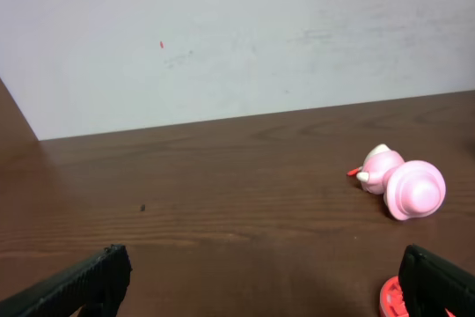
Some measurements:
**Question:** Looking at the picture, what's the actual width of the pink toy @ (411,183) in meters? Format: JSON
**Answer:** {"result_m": 0.056}

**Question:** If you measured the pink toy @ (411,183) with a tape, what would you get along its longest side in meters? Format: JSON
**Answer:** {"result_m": 0.097}

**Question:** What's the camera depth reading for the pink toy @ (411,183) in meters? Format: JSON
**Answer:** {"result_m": 0.293}

